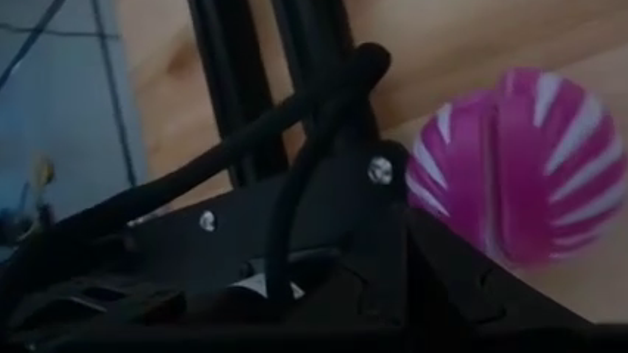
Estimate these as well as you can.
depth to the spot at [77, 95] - 219cm
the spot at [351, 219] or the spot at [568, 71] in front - The spot at [568, 71]
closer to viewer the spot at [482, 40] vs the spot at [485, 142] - The spot at [485, 142]
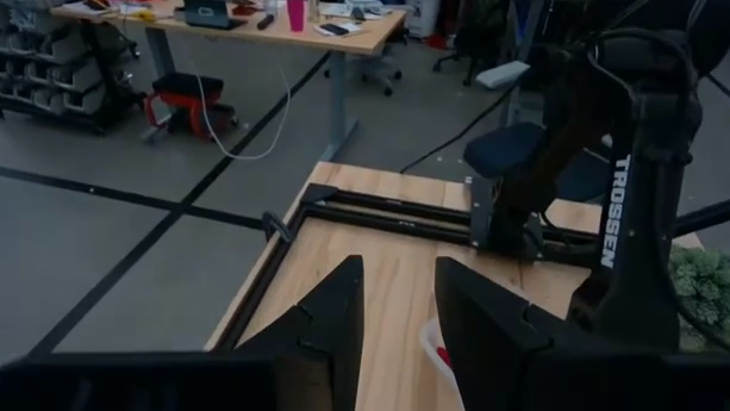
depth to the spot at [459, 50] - 355cm
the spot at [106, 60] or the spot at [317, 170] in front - The spot at [317, 170]
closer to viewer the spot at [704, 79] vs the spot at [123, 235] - The spot at [123, 235]
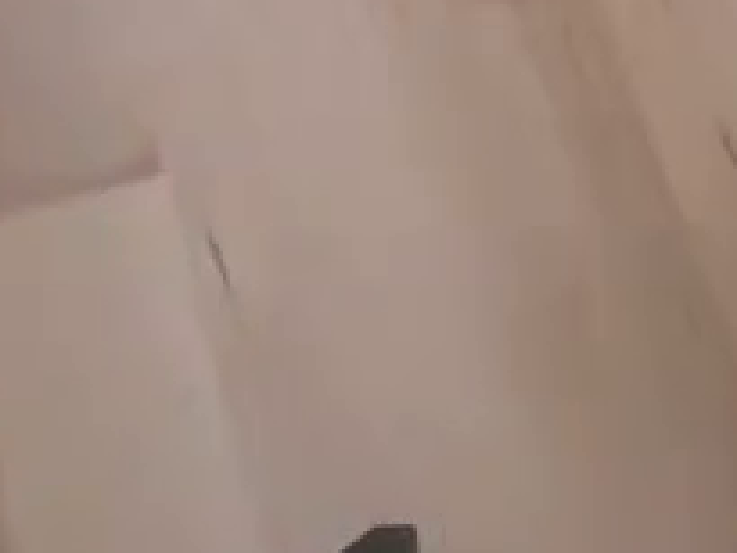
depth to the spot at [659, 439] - 20cm
